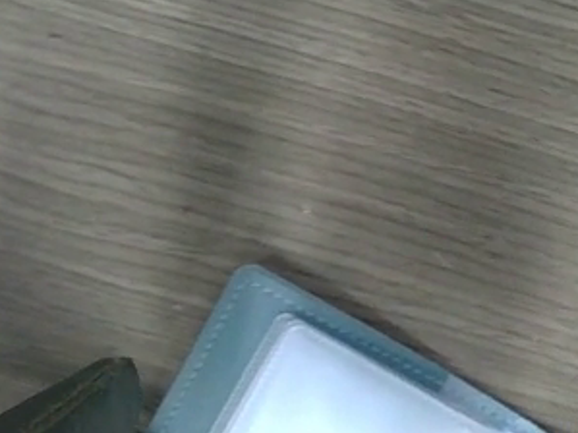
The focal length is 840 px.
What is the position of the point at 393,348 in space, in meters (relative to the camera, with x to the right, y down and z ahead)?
(0.026, 0.033, 0.205)

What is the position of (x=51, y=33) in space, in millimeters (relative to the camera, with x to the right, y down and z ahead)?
(-56, -43, 211)

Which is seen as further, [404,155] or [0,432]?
[404,155]

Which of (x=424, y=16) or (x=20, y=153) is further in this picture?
(x=20, y=153)

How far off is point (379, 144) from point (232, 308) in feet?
0.181

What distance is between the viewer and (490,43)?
0.620 feet

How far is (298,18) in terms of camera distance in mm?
197

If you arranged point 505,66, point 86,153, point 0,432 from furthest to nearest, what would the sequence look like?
1. point 86,153
2. point 505,66
3. point 0,432

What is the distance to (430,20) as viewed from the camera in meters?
0.191

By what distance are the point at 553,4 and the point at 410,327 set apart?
0.082 m

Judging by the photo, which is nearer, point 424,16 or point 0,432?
point 0,432

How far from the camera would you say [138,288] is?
218 mm

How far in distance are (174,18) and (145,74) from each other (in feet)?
0.050

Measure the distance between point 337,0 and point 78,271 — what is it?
0.310 feet

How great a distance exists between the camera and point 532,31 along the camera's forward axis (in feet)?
0.611

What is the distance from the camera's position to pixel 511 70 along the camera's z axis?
0.189 metres

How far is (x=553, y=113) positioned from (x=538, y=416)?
7.5 cm

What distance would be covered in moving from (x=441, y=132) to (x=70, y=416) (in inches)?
4.38

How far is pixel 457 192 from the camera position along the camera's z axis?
19.6 cm

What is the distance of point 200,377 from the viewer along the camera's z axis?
218 mm

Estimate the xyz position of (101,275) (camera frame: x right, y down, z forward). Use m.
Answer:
(-0.047, 0.016, 0.220)

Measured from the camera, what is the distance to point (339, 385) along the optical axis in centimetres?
20.7

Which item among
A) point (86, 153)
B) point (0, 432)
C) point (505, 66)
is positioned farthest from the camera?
point (86, 153)
